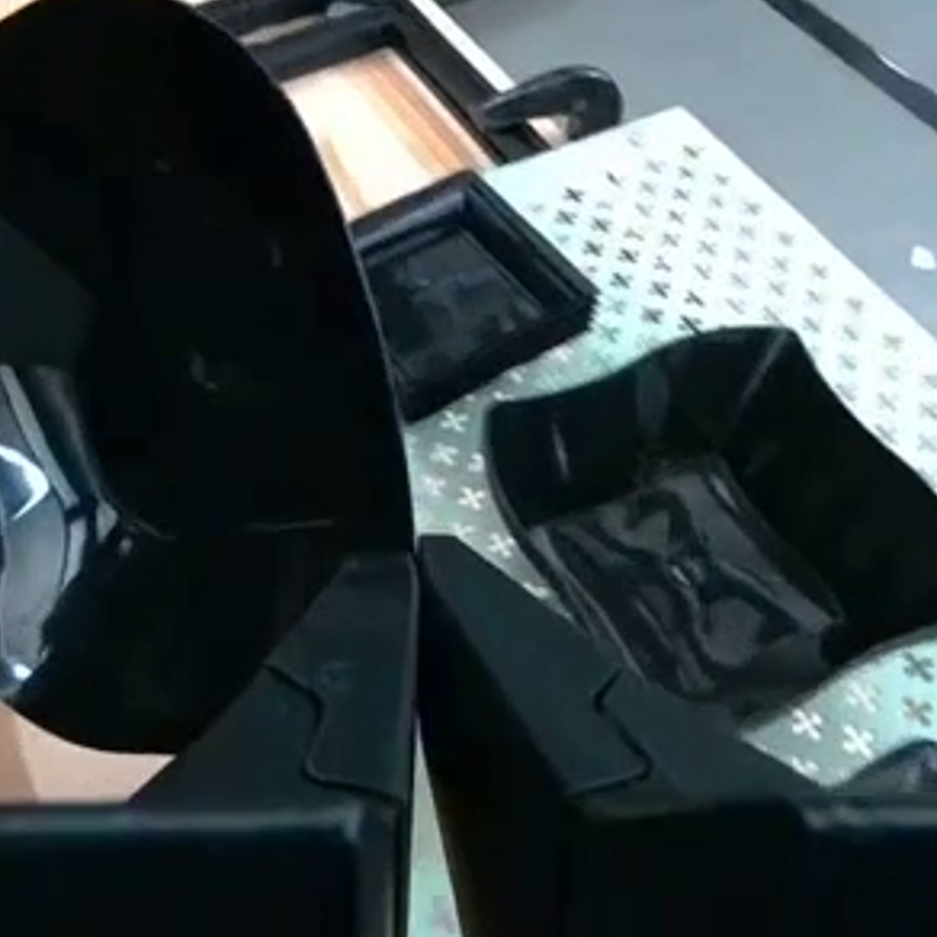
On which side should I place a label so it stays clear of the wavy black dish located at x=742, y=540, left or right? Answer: left
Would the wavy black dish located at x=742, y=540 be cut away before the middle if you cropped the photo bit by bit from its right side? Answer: yes
